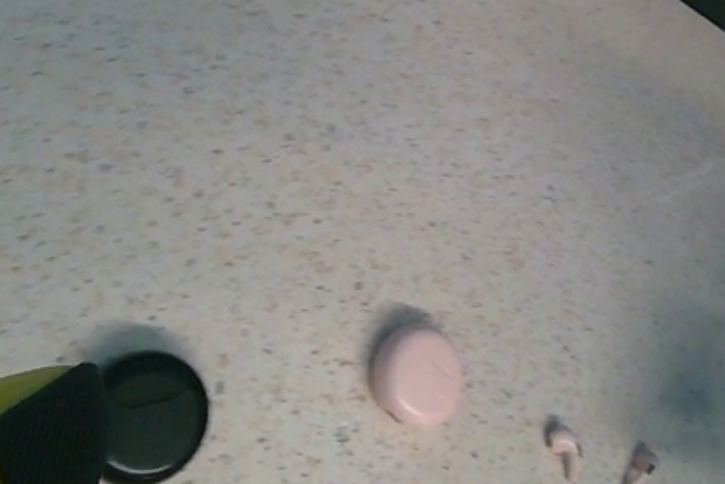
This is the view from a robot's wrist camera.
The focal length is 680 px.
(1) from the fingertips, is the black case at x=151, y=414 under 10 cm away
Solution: no
